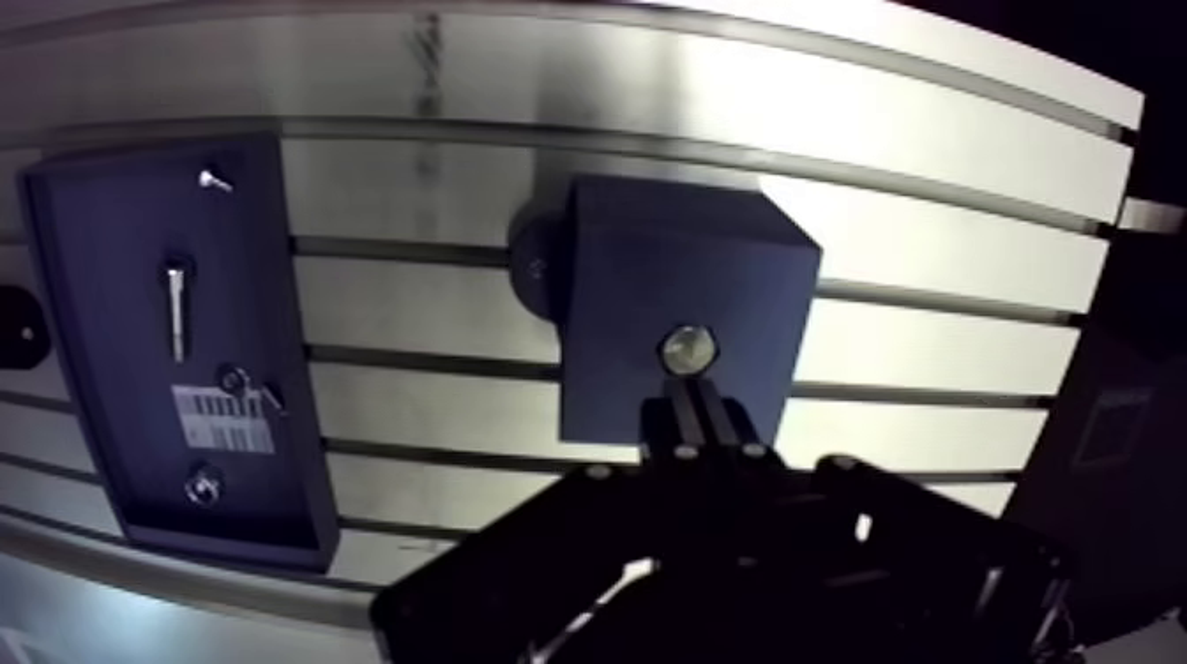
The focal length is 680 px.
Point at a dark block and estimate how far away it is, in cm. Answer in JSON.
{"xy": [645, 265], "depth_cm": 19.5}
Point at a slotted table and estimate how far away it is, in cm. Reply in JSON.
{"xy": [956, 265], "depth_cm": 26.7}
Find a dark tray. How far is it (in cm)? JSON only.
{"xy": [106, 477], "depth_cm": 28.8}
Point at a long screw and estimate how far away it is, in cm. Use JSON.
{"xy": [177, 304], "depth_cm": 25.7}
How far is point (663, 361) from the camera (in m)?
0.208
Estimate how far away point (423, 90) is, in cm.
23.7
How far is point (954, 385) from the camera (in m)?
0.295
